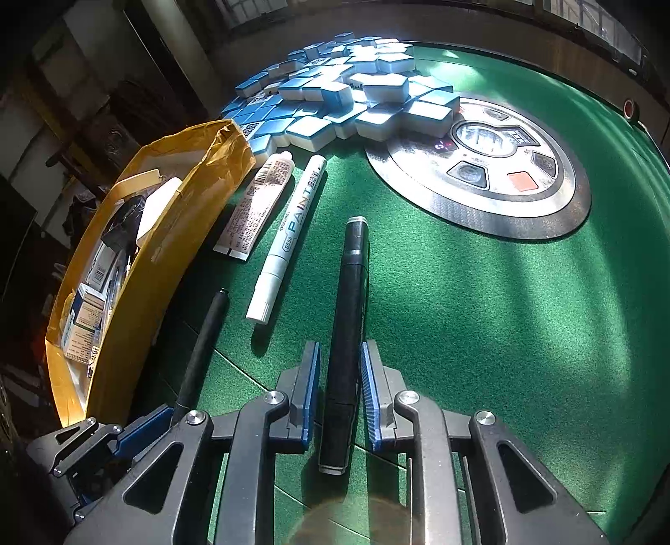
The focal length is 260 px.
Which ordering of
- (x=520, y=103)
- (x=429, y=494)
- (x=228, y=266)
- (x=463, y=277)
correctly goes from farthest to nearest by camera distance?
(x=520, y=103), (x=228, y=266), (x=463, y=277), (x=429, y=494)

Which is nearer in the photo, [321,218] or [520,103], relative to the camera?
[321,218]

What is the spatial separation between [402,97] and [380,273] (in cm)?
18.1

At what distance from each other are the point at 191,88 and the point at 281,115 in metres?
1.57

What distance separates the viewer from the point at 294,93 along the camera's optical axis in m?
0.25

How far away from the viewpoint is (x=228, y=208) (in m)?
0.21

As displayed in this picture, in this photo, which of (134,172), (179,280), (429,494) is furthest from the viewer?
(134,172)

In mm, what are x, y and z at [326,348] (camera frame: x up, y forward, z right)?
(-36, 141, -6)

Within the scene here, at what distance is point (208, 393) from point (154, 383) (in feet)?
0.21

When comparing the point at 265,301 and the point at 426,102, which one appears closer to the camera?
the point at 265,301

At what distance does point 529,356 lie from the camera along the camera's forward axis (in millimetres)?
110

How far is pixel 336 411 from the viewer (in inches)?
4.34

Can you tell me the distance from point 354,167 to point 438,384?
176 millimetres

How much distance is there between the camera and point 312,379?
3.72 inches

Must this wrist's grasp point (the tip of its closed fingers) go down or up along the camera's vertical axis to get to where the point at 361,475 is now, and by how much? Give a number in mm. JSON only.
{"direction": "down", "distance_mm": 63}

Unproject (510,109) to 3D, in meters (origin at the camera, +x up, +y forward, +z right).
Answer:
(0.209, 0.202, 0.209)

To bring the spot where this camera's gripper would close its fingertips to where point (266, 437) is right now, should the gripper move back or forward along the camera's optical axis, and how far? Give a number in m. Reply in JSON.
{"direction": "back", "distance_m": 0.066}

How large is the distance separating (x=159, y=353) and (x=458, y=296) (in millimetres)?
222

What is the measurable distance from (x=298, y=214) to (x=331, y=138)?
109 millimetres

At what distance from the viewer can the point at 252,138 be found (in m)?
0.24

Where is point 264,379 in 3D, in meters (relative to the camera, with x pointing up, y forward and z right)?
(-0.057, 0.141, -0.043)

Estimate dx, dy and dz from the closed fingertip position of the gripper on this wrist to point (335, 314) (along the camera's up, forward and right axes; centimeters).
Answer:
(2.1, 0.4, -0.2)

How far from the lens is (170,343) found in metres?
0.17

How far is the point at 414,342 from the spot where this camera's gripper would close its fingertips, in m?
0.04

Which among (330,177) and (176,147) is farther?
(176,147)

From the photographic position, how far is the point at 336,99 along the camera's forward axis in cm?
21.5

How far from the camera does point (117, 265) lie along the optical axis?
203mm
